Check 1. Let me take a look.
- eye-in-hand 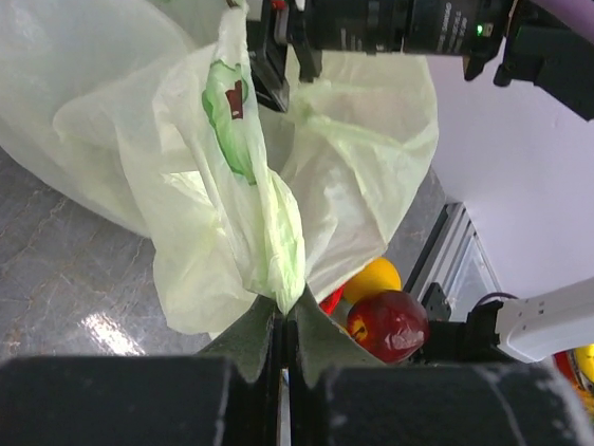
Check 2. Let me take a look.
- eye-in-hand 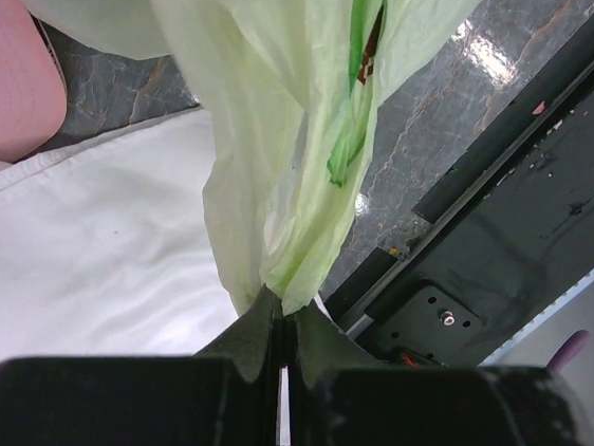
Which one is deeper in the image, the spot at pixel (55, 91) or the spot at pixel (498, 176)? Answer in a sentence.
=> The spot at pixel (498, 176) is further.
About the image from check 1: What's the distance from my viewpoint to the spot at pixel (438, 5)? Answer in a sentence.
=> It's about 8.9 in away.
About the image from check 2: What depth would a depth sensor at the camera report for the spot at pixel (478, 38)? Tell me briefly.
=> Roughly 9.4 in.
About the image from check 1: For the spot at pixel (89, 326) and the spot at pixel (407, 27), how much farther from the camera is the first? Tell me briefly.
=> 2.4 in.
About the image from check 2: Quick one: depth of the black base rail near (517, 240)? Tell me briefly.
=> 11.8 in, roughly.
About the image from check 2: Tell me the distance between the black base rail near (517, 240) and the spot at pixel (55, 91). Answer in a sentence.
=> They're about 12.0 in apart.
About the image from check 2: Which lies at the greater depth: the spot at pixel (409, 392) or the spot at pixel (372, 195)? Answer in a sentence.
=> The spot at pixel (372, 195) is the more distant one.
